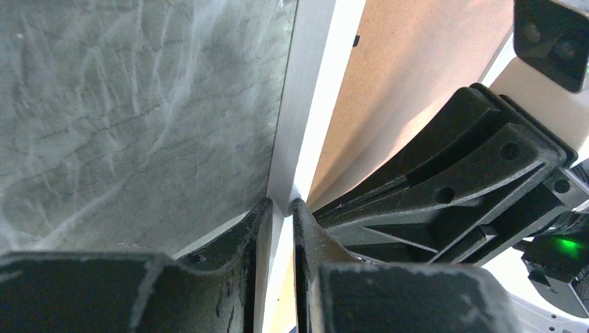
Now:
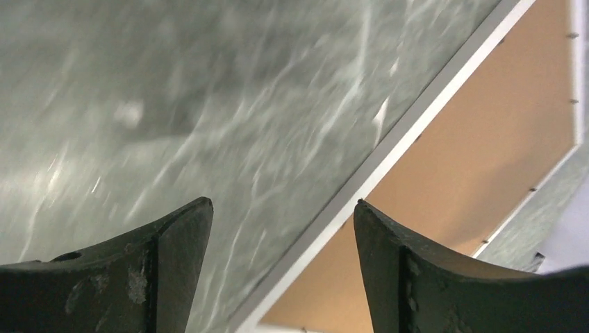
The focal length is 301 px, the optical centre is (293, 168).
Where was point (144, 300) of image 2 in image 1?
on the gripper
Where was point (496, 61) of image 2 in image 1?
out of view
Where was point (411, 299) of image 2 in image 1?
on the gripper
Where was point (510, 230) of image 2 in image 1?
hidden
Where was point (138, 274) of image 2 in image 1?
on the gripper
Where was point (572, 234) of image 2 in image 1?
hidden
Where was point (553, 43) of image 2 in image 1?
out of view
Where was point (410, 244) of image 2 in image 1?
on the gripper
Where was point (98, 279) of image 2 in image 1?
on the gripper
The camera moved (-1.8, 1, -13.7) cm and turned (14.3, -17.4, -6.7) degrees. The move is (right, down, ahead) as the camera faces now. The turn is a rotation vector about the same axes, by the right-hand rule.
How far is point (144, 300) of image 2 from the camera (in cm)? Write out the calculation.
Match in image 1: it moves with the camera, so can't triangulate
Depth by eye ≈ 8.3 cm
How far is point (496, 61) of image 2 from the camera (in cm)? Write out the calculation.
Match in image 1: out of view, so can't triangulate
Depth by eye ≈ 27.2 cm
